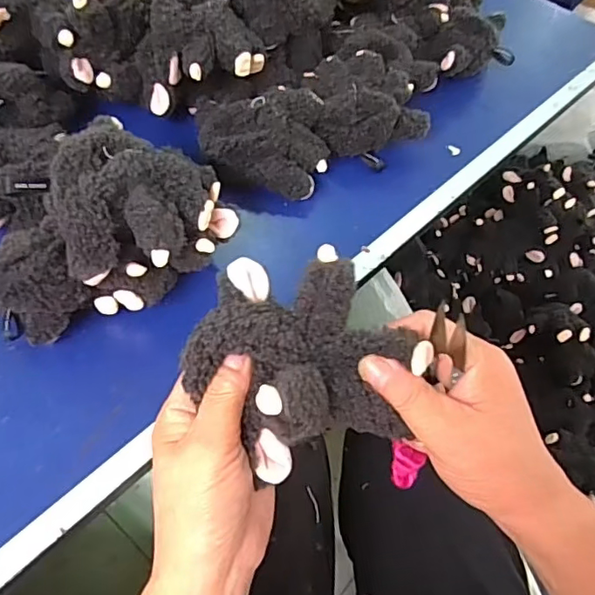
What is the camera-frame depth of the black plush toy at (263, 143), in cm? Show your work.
Opposite edges: (198, 147), (328, 147)
Physical span parallel to the image plane ≈ 12.3 cm
Span in pixels = 328 - 198 = 130 px
Focal length ≈ 550 px
Distance from the camera = focal length × physical span / span in pixels = 550 × 12.3 / 130 = 52.0 cm
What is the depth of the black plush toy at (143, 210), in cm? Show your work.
Opposite edges: (49, 211), (236, 212)
Physical span parallel to the image plane ≈ 13.7 cm
Span in pixels = √((236 - 49)² + (212 - 211)²) = 187 px
Distance from the camera = focal length × physical span / span in pixels = 550 × 13.7 / 187 = 40.3 cm
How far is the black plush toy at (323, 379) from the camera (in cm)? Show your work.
Opposite edges: (181, 357), (434, 357)
Physical span parallel to the image plane ≈ 13.9 cm
Span in pixels = 434 - 181 = 253 px
Distance from the camera = focal length × physical span / span in pixels = 550 × 13.9 / 253 = 30.2 cm
